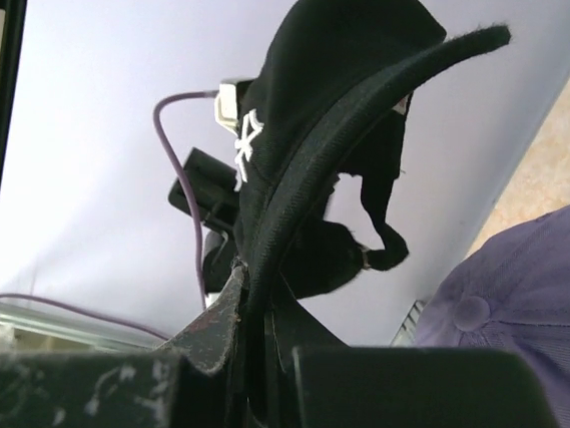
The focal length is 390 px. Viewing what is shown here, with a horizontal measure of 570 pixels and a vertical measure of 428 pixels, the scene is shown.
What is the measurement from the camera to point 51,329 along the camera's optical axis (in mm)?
827

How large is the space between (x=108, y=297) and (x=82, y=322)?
8.8cm

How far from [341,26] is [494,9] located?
74.9 cm

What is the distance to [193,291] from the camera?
86.4 cm

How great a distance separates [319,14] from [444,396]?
13.6 cm

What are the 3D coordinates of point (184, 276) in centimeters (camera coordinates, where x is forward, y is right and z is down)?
(84.9, -21.9, 13.5)

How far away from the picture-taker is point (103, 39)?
65.8 cm

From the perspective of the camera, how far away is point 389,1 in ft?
0.47

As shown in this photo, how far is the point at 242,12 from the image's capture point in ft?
2.19

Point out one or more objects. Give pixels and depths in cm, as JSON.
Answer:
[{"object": "brim", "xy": [352, 140], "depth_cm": 9.9}]

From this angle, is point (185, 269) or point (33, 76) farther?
point (185, 269)

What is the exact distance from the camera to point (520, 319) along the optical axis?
0.462ft

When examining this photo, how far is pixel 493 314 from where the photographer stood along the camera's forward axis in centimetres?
15.0

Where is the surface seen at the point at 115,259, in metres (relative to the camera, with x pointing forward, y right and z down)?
(0.816, -0.359, 0.095)

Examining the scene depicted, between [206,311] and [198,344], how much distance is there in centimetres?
2.1

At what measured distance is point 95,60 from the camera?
2.195ft

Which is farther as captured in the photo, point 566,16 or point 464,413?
point 566,16

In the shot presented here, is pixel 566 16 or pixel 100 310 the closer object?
pixel 566 16
